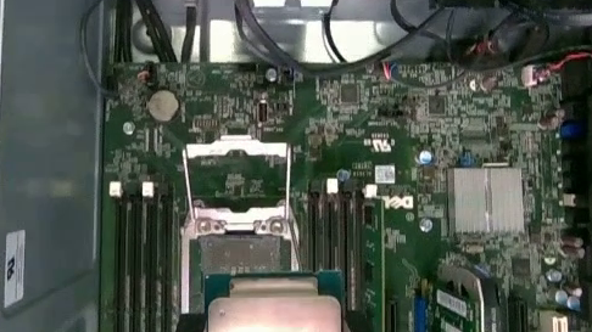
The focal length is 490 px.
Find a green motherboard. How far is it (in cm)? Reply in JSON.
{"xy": [384, 166], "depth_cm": 31.7}
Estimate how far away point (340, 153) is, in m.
0.32
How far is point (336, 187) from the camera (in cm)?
29.9
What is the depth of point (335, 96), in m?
0.32
